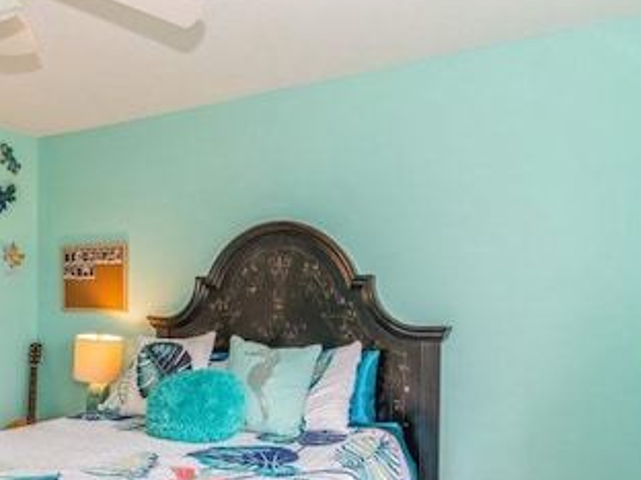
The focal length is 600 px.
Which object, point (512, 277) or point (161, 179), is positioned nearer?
point (512, 277)

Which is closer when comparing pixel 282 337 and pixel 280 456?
pixel 280 456

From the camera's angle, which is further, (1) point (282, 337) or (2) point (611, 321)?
(1) point (282, 337)

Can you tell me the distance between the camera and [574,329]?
2500mm

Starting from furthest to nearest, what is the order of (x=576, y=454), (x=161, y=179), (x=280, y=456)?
(x=161, y=179), (x=576, y=454), (x=280, y=456)

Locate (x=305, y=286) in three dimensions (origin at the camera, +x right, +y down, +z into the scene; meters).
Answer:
(-0.08, 0.23, 2.94)

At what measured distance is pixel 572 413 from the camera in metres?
2.47

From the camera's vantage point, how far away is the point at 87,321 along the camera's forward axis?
374 cm

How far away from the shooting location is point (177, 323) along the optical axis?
324cm

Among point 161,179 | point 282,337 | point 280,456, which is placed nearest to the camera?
point 280,456

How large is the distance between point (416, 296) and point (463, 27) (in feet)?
3.69

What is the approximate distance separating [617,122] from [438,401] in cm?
131

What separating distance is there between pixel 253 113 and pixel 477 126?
3.85 feet

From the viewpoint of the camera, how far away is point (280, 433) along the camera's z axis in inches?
92.9

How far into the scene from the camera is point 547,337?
254 centimetres

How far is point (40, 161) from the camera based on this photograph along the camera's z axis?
4.03m

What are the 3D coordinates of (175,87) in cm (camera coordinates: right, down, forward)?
(-76, -78, 318)

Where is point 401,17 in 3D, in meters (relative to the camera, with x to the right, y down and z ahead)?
(0.30, -0.85, 2.50)

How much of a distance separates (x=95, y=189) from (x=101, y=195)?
7 cm

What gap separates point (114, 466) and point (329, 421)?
913 millimetres

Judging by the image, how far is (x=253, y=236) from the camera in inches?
122

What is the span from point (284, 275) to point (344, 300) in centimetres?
34

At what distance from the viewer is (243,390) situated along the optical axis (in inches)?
95.9
